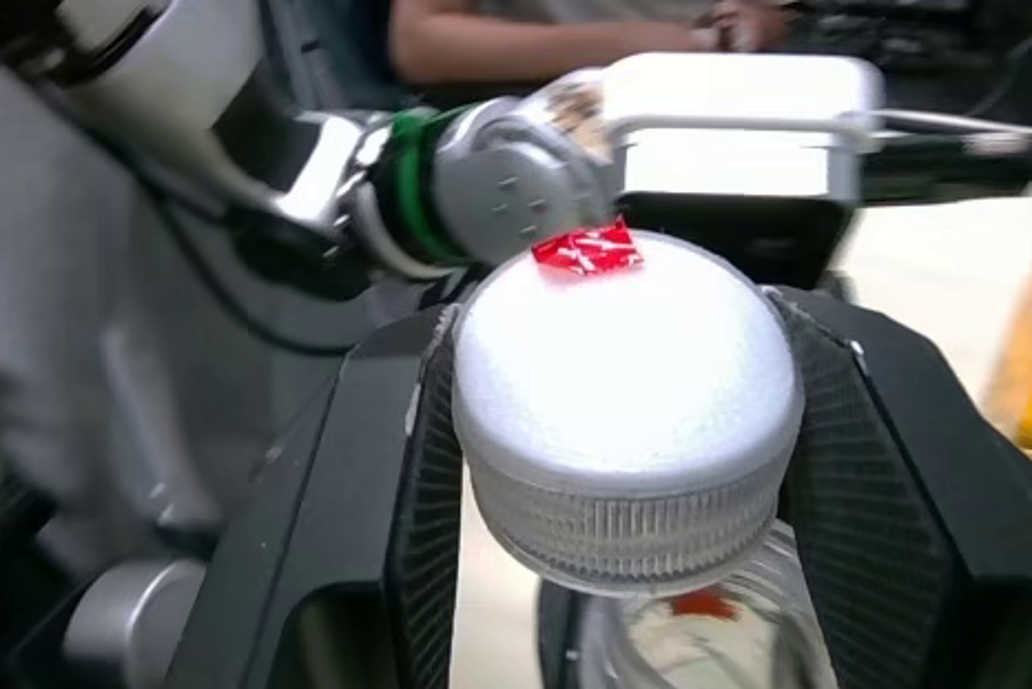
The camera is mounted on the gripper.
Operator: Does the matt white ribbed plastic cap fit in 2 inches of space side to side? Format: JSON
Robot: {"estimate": true}
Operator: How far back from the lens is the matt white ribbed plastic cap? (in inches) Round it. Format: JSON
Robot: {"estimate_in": 3}
